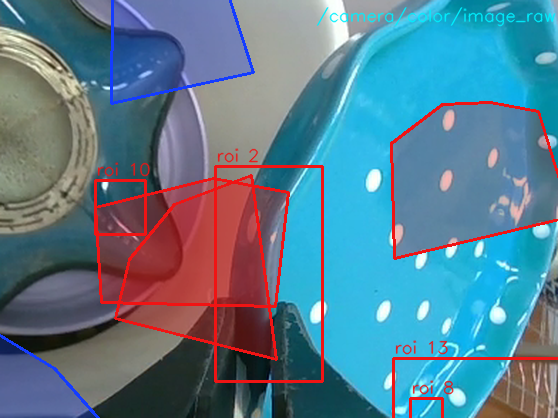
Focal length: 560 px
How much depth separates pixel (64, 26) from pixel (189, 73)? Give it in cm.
About 11.3 centimeters
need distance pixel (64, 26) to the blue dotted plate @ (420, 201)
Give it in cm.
About 21.0 centimeters
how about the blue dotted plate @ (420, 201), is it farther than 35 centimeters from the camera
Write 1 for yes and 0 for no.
0
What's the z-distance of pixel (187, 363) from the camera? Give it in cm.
About 9.7 centimeters
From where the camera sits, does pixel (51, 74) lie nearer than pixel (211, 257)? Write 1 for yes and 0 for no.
1
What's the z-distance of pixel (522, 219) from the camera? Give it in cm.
About 24.5 centimeters
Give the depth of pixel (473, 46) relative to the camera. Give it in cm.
About 19.1 centimeters
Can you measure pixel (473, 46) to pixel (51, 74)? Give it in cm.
About 21.7 centimeters
